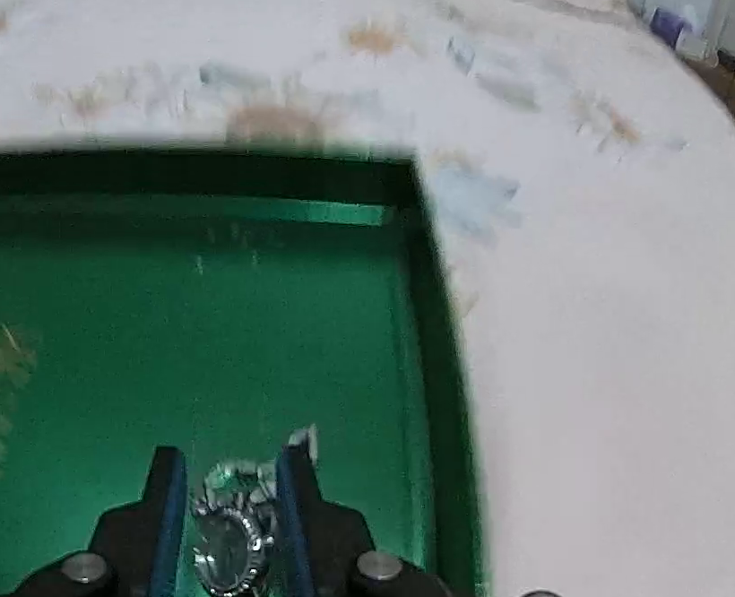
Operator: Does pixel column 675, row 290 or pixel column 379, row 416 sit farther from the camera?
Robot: pixel column 675, row 290
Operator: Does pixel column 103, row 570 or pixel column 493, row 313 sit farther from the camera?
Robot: pixel column 493, row 313
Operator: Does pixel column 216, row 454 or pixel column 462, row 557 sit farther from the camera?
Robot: pixel column 216, row 454
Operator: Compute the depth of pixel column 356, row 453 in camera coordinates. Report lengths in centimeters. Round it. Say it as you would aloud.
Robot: sixteen centimetres
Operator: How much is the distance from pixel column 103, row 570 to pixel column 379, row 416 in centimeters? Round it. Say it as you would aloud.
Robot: eleven centimetres
